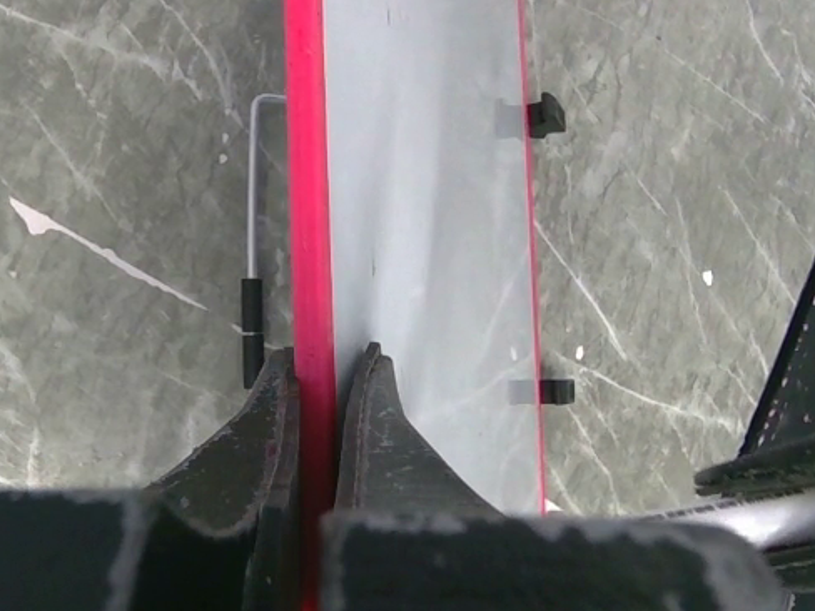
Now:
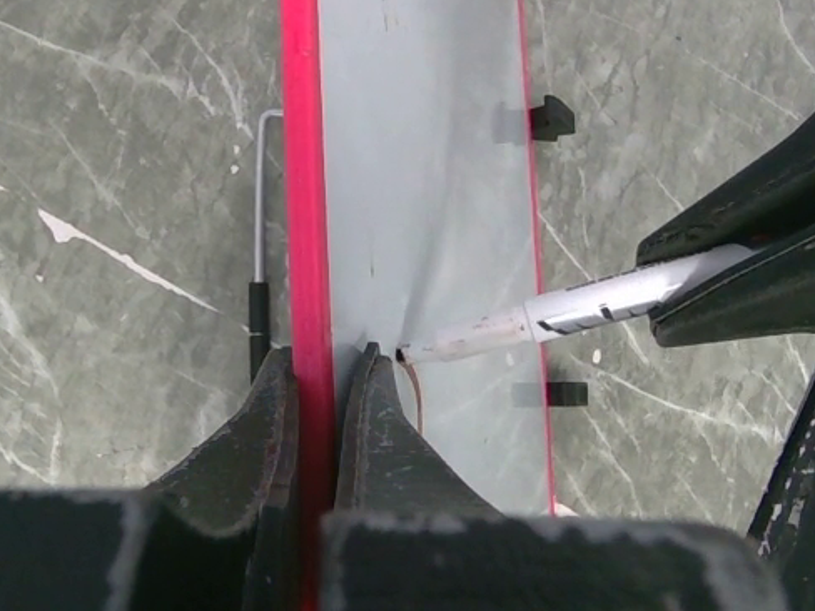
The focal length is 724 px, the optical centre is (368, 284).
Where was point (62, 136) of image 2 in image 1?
[35, 117]
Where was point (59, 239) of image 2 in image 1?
[33, 231]
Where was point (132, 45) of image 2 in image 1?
[112, 21]
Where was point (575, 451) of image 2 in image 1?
[558, 446]
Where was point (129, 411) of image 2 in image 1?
[113, 416]
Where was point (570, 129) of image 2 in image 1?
[561, 126]
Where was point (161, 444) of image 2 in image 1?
[147, 451]
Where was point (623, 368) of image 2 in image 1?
[604, 364]
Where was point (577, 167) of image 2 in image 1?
[563, 164]
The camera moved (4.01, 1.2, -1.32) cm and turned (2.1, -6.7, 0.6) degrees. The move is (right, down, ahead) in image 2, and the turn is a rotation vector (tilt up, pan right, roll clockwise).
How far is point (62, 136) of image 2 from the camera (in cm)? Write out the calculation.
In image 1: (35, 117)
Lens distortion: small
With the camera's turn undone = (35, 117) rotated by (-2.1, 6.7, -0.6) degrees = (133, 154)
Parallax in x = 133 - 62 = 71 px
Pixels from centre = 133 - 368 = -235 px
Depth = (focal length * move right - pixels from centre * move ahead) / parallax = (724 * 4.01 - (-235) * (-1.32)) / 71 = (2903.24 - 310.2) / 71 = 2593.04 / 71 = 36.5 cm
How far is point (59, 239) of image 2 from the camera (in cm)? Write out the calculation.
In image 1: (33, 231)
Lens distortion: small
With the camera's turn undone = (33, 231) rotated by (-2.1, 6.7, -0.6) degrees = (131, 262)
Parallax in x = 131 - 59 = 72 px
Pixels from centre = 131 - 368 = -237 px
Depth = (focal length * move right - pixels from centre * move ahead) / parallax = (724 * 4.01 - (-237) * (-1.32)) / 72 = (2903.24 - 312.84) / 72 = 2590.4 / 72 = 36.0 cm
